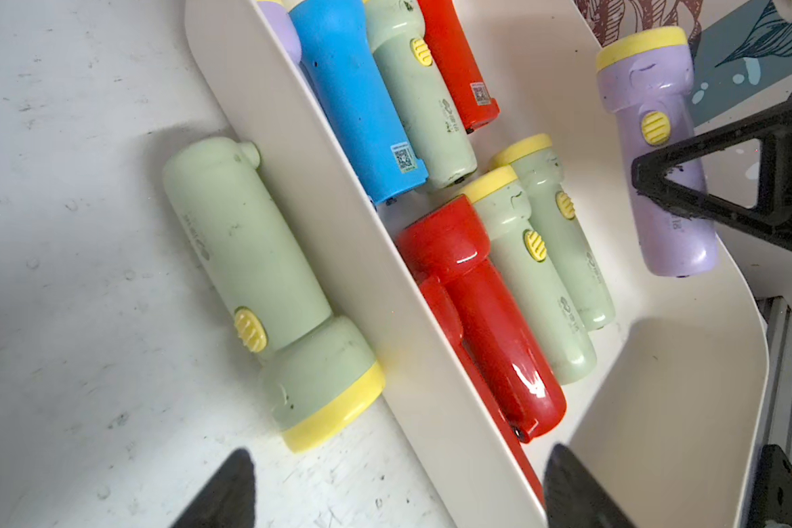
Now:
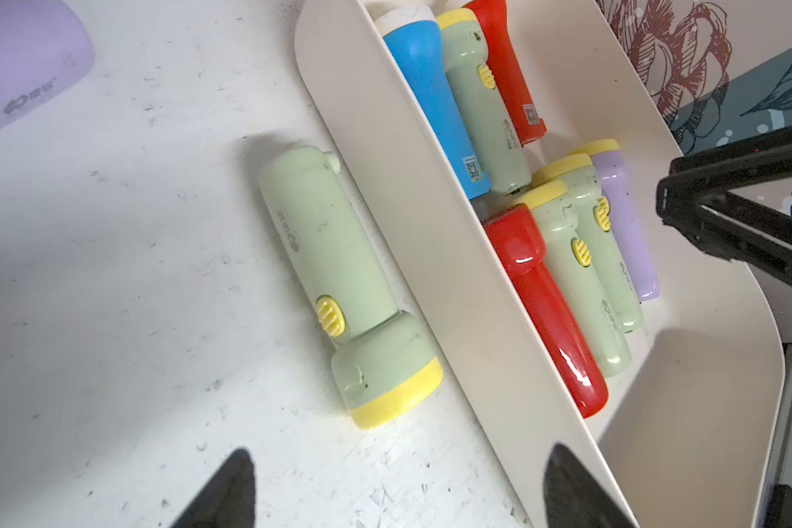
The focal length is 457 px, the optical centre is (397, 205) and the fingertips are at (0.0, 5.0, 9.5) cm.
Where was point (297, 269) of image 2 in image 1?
[213, 278]
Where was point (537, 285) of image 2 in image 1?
[483, 284]
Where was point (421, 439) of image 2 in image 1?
[374, 450]
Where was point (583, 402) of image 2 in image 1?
[537, 413]
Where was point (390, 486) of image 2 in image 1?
[338, 506]
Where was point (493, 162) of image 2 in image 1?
[430, 148]
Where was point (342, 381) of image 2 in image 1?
[270, 401]
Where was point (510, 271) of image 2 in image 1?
[445, 274]
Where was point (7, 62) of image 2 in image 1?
out of view
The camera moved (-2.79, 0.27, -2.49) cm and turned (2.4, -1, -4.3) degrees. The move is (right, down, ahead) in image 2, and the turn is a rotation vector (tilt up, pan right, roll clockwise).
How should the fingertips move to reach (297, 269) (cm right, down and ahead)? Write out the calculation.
In image 1: (213, 278)
Lens distortion: small
With the camera's turn undone = (213, 278) rotated by (-2.4, 1, 4.3) degrees = (215, 283)
Parallax in x = 215 - 297 = -82 px
Pixels from centre = 215 - 397 = -182 px
Depth = (focal length * move right - pixels from centre * move ahead) / parallax = (457 * (-2.79) - (-182) * (-2.49)) / (-82) = (-1275.03 - 453.18) / (-82) = -1728.21 / (-82) = 21.1 cm
Right of the camera ~ -4.6 cm
Down from the camera ~ 2.8 cm
Offset = (right, down, depth) - fingertips = (-4.6, 2.8, 21.1) - (0.0, 5.0, 9.5) = (-4.6, -2.2, 11.6) cm
Would closing now pinch that exact spot? no
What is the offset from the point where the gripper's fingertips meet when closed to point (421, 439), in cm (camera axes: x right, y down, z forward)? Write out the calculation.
In image 1: (374, 450)
Lens distortion: small
With the camera's turn undone = (374, 450) rotated by (-2.4, 1, 4.3) degrees = (362, 473)
Parallax in x = 362 - 421 = -59 px
Pixels from centre = 362 - 397 = -35 px
Depth = (focal length * move right - pixels from centre * move ahead) / parallax = (457 * (-2.79) - (-35) * (-2.49)) / (-59) = (-1275.03 - 87.15) / (-59) = -1362.18 / (-59) = 23.1 cm
Right of the camera ~ 1.2 cm
Down from the camera ~ 11.1 cm
Offset = (right, down, depth) - fingertips = (1.2, 11.1, 23.1) - (0.0, 5.0, 9.5) = (1.2, 6.1, 13.6) cm
Would closing now pinch that exact spot? no
